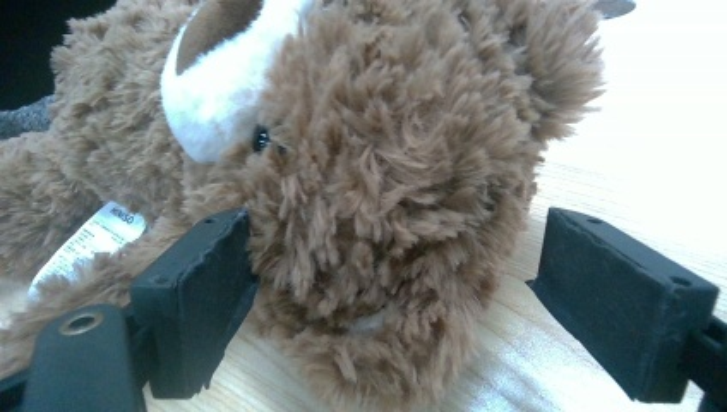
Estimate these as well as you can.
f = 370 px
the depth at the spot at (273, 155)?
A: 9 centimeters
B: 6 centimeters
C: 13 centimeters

A

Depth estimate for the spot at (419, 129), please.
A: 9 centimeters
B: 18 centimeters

A

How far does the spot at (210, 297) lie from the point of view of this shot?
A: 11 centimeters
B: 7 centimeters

B

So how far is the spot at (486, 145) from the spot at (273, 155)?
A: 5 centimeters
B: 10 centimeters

A

